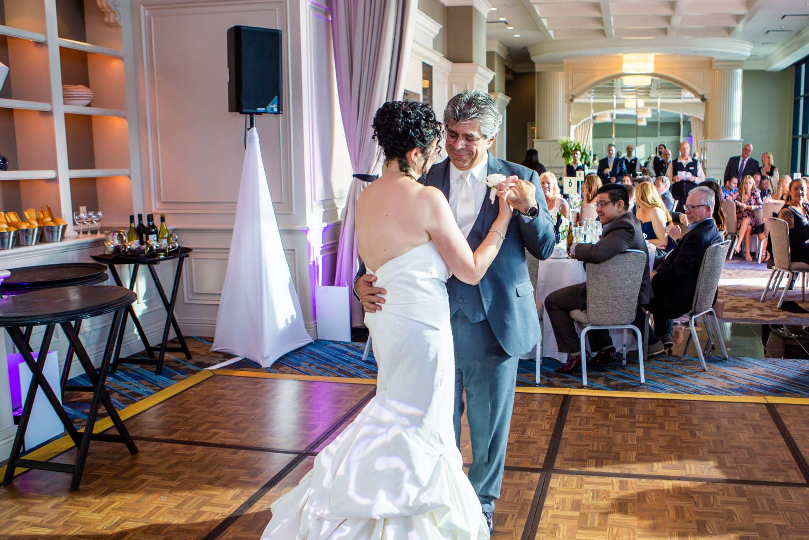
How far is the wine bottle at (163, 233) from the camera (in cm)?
547.3
